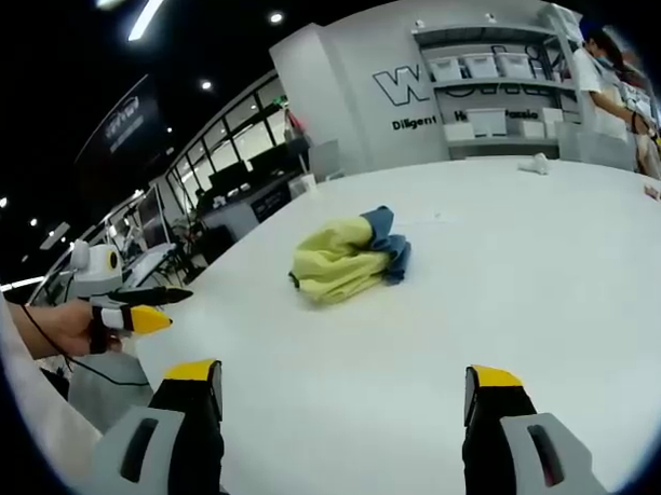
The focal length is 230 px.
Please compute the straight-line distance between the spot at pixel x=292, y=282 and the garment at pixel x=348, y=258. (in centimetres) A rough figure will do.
16
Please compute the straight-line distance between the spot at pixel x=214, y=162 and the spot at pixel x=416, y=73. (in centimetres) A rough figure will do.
444
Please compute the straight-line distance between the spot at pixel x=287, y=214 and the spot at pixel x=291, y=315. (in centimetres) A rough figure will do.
63
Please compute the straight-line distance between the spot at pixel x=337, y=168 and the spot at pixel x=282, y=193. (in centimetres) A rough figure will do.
69
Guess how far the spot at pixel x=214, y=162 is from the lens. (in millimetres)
4491
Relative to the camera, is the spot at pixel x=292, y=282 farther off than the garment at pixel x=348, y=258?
yes
